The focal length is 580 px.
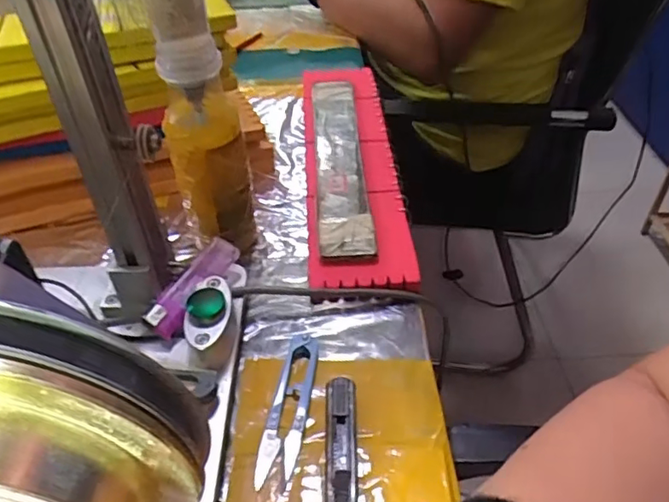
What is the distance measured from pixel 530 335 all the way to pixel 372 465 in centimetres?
108.4

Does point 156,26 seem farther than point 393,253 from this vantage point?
No

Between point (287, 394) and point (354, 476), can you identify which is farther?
point (287, 394)

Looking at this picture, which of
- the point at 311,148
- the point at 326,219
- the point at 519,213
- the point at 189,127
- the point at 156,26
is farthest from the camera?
the point at 519,213

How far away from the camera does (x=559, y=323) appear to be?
4.478 feet

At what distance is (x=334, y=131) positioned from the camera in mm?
572

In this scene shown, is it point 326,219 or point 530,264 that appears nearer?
point 326,219

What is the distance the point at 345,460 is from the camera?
1.051 feet

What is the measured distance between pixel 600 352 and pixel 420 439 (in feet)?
3.816

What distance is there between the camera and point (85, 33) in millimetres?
286

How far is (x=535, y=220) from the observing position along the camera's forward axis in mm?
1299

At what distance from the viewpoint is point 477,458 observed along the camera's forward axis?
494 mm

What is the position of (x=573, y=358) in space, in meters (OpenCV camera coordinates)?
(0.552, 0.247, 1.323)

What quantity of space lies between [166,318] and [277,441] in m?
0.104

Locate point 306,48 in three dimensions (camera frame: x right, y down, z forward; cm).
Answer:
(-3.7, -27.3, 78.0)

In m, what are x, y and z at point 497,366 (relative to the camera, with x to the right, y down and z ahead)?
(0.373, 0.265, 1.320)

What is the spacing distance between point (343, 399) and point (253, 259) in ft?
0.531

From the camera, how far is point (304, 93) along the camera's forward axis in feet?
2.175

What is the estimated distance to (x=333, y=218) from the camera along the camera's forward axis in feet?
1.529

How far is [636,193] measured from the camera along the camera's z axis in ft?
5.164

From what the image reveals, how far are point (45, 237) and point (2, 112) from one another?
0.361 feet

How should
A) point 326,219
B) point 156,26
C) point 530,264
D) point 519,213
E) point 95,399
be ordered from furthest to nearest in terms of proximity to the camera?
point 530,264
point 519,213
point 326,219
point 156,26
point 95,399

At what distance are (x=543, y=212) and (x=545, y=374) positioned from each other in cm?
36.9
